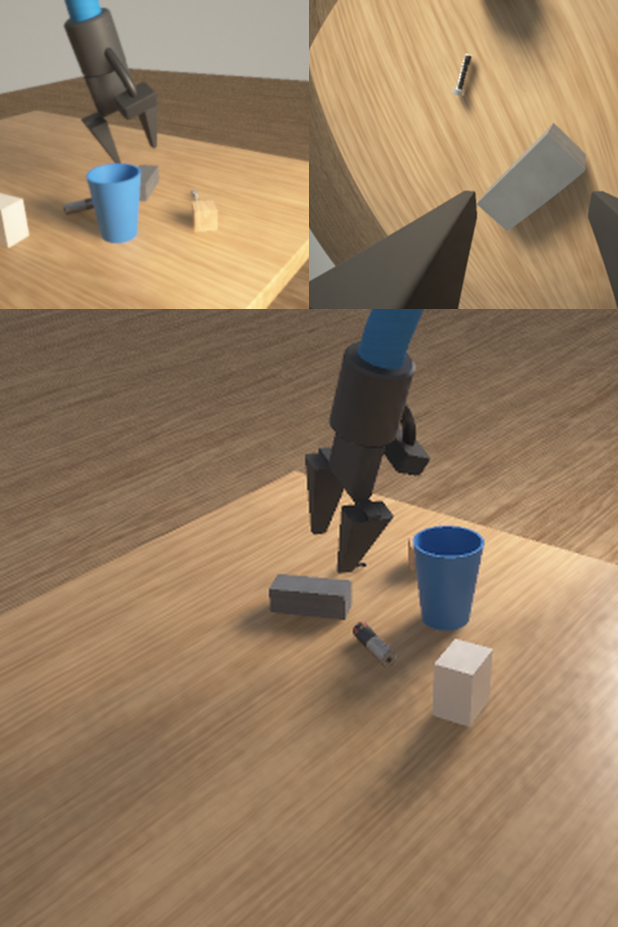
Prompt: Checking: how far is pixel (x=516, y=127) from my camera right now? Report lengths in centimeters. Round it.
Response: 18 cm.

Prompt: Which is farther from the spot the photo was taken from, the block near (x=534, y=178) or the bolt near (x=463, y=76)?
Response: The bolt.

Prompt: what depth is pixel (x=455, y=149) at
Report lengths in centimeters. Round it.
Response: 22 cm.

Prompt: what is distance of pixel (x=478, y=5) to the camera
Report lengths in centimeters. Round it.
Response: 16 cm.

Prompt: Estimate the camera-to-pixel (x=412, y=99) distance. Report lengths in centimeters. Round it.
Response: 22 cm.

